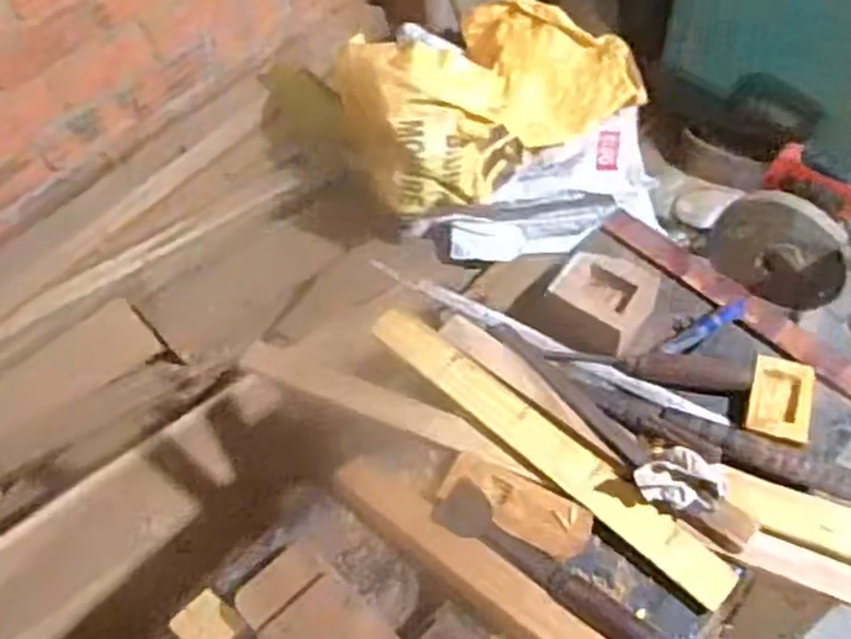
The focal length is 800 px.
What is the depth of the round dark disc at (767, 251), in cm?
138.8
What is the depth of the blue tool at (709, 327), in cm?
92.2
